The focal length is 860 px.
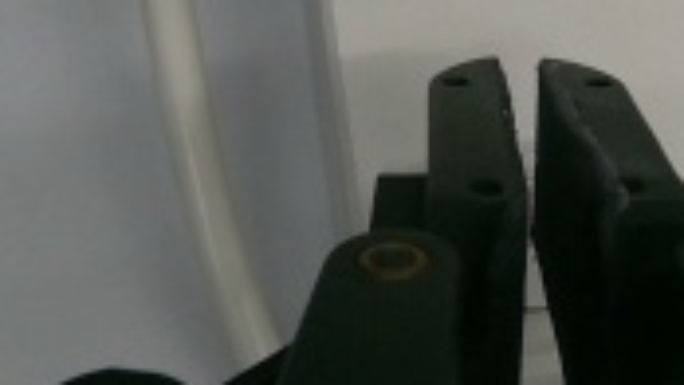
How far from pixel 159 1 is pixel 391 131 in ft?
0.119

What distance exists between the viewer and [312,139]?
14.4 cm

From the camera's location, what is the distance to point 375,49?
12.2 centimetres

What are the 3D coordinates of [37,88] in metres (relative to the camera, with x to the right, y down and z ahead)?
(-0.048, -0.017, 0.143)

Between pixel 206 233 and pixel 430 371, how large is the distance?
0.067m

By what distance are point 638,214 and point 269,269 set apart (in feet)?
0.256

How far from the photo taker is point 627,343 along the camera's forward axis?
0.251 feet

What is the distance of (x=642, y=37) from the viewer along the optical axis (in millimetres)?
124

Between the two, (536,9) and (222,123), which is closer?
(536,9)

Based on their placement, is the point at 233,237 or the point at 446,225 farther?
the point at 233,237

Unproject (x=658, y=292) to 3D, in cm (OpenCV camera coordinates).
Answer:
(2.9, 0.9, 7.5)

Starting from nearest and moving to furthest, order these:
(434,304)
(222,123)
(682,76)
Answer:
(434,304) → (682,76) → (222,123)

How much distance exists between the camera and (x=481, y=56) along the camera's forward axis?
0.122 meters

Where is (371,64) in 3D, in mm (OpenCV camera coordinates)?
(5, -18, 122)

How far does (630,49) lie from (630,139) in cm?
4.7

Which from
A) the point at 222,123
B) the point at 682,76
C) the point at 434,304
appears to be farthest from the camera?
the point at 222,123

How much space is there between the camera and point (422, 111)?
0.396 ft

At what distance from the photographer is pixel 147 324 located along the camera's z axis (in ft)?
0.456

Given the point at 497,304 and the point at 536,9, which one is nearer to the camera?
the point at 497,304

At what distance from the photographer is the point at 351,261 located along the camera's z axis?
7.4 cm

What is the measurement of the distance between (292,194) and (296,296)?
0.016 meters

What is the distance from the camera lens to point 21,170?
5.56 inches
